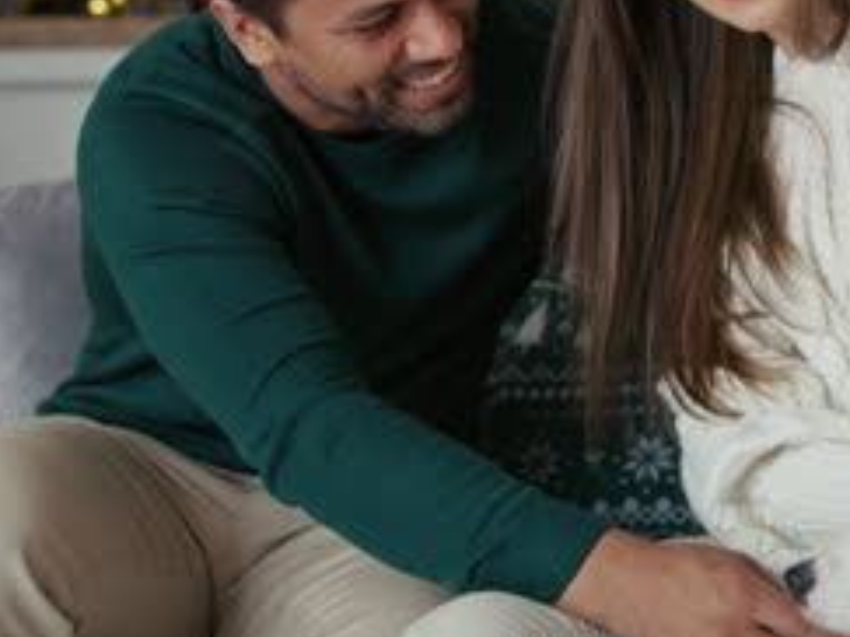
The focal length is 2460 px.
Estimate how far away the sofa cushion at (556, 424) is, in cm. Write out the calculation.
Endpoints: (519, 302), (700, 535)
Physical span: about 31.6 cm
Span in pixels = sqrt((700 - 519)^2 + (535 - 302)^2) = 295 px
Depth = focal length * physical span / span in pixels = 2460 * 31.6 / 295 = 263.5 cm
